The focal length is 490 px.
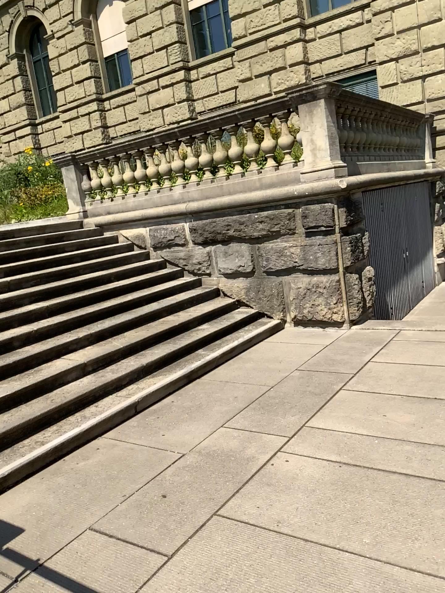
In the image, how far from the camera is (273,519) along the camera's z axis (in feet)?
8.35

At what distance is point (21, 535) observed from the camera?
2730 millimetres

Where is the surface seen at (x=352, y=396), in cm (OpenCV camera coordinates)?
(106, 86, 402)

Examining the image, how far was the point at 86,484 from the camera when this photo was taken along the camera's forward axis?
10.4 ft

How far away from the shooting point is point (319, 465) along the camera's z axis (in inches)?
119

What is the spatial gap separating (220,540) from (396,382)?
2365mm

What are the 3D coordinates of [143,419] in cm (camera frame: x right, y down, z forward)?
(-64, 106, 404)

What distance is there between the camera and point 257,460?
317cm

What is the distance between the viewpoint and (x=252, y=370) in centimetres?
498

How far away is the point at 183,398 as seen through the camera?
14.7 feet

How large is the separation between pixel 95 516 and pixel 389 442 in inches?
73.7

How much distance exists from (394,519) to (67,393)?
113 inches

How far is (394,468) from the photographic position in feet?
9.47

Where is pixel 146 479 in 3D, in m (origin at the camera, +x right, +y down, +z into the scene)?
(-0.48, 1.20, 3.12)

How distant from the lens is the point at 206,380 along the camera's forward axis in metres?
4.89

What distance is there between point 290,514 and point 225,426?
48.9 inches
